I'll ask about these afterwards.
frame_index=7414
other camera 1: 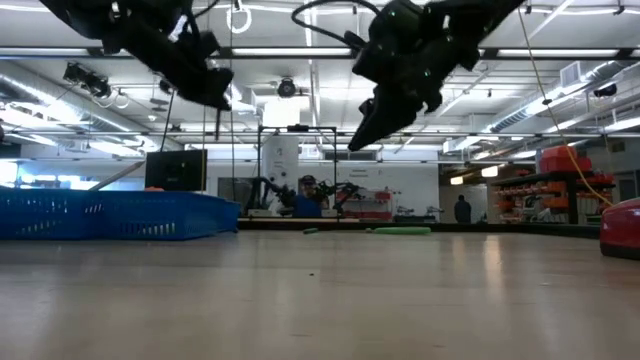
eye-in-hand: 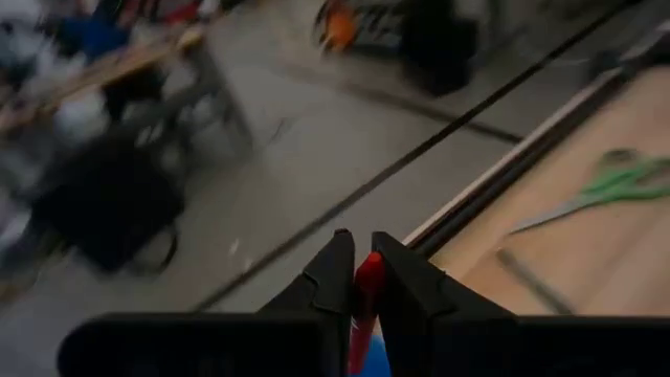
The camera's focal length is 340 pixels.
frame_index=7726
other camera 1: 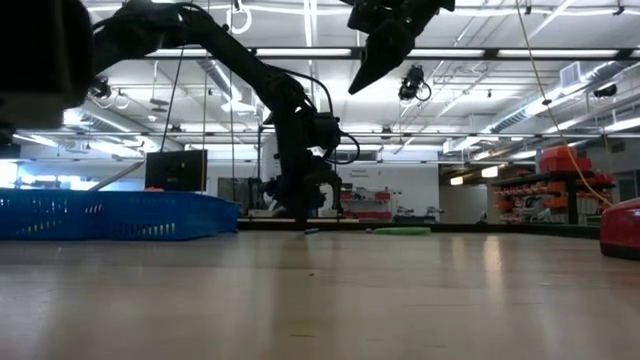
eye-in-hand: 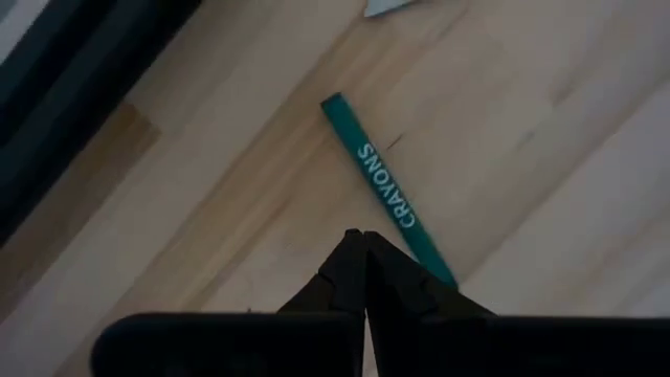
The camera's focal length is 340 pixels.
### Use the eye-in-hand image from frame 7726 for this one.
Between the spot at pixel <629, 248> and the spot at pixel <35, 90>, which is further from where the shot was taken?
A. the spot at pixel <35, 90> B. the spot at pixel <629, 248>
B

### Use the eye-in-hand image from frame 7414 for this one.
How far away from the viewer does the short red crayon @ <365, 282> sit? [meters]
0.1 m.

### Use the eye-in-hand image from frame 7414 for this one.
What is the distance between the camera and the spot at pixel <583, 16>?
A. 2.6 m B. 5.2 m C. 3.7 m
A

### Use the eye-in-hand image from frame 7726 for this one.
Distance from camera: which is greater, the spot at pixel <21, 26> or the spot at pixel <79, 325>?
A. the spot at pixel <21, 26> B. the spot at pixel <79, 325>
B

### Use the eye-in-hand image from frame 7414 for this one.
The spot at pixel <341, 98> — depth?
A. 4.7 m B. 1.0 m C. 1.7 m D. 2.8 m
D

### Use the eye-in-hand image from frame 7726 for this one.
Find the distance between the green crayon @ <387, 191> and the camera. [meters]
0.1 m.

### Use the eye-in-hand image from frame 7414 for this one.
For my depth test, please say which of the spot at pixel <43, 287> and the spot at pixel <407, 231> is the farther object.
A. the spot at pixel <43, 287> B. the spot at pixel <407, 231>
A

